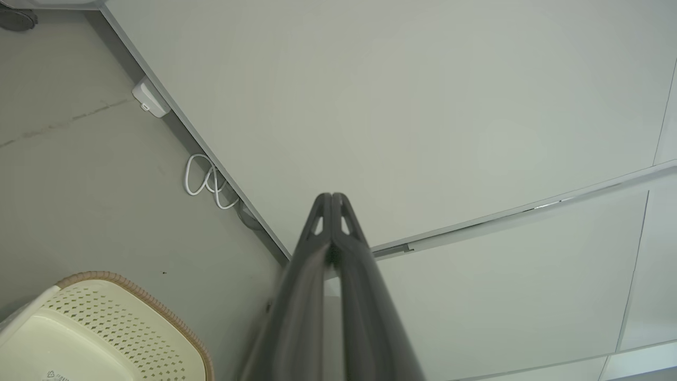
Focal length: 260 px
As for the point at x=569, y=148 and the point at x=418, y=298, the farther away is the point at x=418, y=298.
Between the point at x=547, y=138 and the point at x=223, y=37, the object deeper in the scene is the point at x=547, y=138.
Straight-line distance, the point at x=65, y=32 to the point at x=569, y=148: 1263mm.
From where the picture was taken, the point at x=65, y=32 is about 520mm away.
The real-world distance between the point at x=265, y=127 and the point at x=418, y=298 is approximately 888mm.
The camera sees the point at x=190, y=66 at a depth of 617mm.
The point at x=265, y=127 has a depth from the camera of 696mm.
